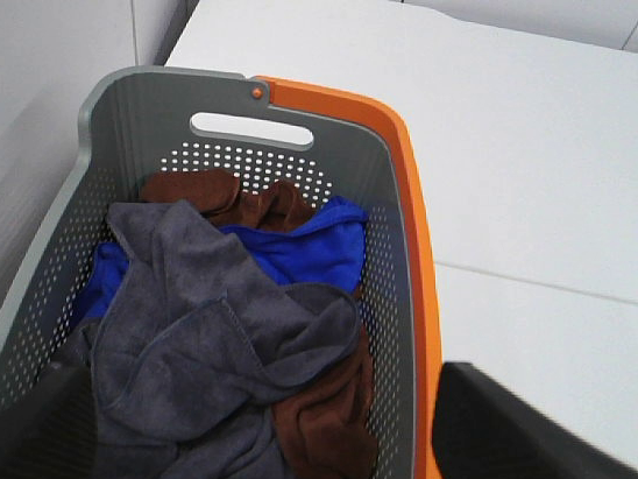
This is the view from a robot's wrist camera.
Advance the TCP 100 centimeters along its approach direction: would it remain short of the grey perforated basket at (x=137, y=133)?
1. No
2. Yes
1.
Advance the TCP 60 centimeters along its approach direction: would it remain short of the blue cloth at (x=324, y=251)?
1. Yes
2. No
2.
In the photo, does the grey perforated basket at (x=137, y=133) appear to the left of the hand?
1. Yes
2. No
1.
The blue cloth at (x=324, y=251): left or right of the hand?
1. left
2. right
2.
